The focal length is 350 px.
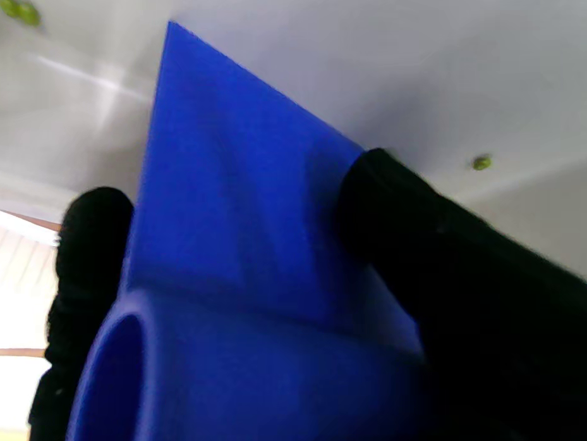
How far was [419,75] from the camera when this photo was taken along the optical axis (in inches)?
3.95

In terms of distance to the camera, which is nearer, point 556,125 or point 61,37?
point 61,37

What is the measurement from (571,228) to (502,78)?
0.07 meters

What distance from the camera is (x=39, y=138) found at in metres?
0.10

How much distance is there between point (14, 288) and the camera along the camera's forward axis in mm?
270

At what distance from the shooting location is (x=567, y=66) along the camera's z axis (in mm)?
94

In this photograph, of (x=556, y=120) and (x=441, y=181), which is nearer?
(x=556, y=120)

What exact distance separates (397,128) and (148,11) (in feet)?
0.28

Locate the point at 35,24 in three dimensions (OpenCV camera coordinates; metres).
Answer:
(-0.073, -0.055, 0.088)

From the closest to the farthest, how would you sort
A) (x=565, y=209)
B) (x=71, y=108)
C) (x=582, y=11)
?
1. (x=582, y=11)
2. (x=71, y=108)
3. (x=565, y=209)

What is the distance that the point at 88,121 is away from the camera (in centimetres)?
10.5

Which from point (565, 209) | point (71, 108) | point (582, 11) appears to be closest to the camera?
point (582, 11)

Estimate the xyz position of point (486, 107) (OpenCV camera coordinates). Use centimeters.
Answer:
(5.7, -3.4, 11.1)

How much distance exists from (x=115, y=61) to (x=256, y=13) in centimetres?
4.8

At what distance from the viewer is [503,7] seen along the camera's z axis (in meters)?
0.08

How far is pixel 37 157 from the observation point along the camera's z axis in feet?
0.32

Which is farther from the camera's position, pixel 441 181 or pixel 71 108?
pixel 441 181

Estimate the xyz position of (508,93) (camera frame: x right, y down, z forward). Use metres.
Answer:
(0.060, -0.035, 0.105)

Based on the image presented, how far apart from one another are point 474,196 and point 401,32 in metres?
0.09

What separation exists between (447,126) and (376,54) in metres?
0.04

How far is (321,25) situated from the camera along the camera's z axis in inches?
3.42

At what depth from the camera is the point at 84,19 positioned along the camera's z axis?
0.285ft
